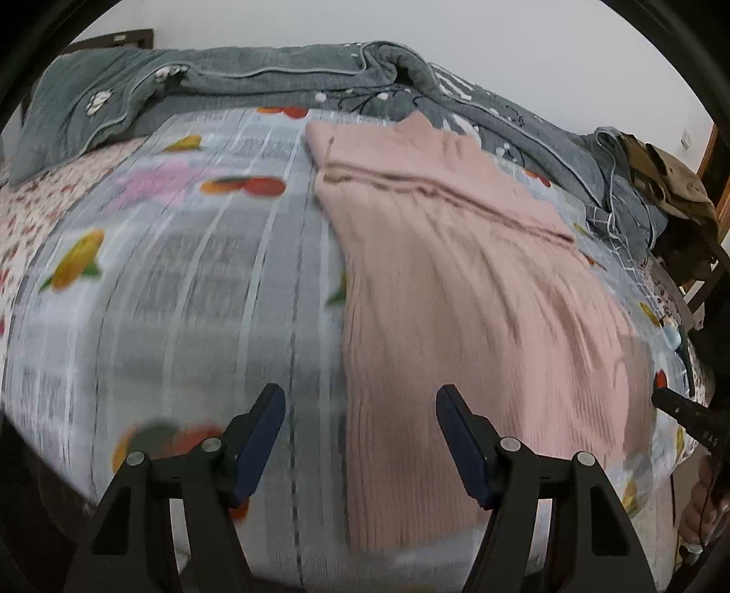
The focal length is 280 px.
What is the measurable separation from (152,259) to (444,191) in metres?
0.282

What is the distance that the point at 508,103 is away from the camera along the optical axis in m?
0.500

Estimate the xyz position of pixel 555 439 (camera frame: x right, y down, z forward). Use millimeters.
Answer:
(119, 75, 129)

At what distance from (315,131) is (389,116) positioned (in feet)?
0.542

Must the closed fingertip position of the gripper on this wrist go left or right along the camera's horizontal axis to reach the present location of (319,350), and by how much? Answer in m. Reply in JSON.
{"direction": "left", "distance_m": 0.021}

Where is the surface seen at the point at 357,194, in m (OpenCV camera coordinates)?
(-0.003, -0.113, 0.241)

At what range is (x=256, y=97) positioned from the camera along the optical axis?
1.132ft

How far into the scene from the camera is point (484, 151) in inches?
16.01

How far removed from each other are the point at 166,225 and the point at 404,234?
0.617 feet

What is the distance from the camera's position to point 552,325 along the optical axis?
0.181 meters

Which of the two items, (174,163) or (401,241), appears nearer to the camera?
(401,241)

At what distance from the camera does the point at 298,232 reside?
0.632 ft

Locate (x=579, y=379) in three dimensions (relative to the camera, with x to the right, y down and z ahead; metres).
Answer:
(0.163, 0.046, 0.158)

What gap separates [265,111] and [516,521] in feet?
1.634

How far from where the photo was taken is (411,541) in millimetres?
104

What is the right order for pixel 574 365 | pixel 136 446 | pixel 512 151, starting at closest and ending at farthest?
pixel 136 446, pixel 574 365, pixel 512 151

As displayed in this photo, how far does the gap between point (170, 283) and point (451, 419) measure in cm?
16.7

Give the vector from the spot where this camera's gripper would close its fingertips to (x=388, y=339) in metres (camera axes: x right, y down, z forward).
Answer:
(0.015, -0.023, 0.024)

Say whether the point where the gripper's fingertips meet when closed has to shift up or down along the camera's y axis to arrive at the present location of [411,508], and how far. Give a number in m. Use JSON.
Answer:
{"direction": "down", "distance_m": 0.055}

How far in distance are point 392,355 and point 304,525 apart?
0.332ft

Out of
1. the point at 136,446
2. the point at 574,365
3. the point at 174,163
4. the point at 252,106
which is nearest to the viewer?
the point at 136,446

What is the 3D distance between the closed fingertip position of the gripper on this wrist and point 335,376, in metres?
0.017

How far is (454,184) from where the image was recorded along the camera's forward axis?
28.3cm

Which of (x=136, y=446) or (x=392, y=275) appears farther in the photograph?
(x=392, y=275)

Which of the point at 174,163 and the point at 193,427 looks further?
the point at 174,163

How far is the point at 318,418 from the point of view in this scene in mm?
132

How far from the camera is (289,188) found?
0.237 metres
